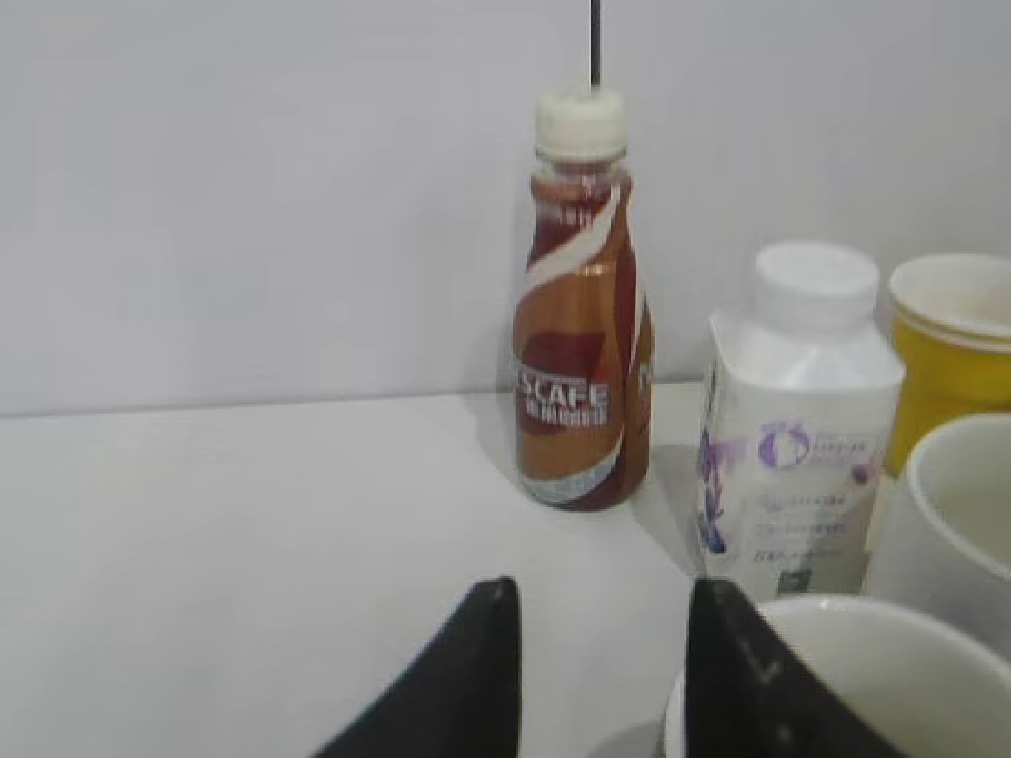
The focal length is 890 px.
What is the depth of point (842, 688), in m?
0.209
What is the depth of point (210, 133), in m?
0.374
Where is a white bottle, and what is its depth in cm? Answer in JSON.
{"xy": [802, 386], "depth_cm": 27.7}
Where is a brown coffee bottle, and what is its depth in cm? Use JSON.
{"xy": [584, 337], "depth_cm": 33.0}
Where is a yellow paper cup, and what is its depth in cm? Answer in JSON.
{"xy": [964, 371], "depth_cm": 34.1}
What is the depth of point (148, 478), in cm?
38.5
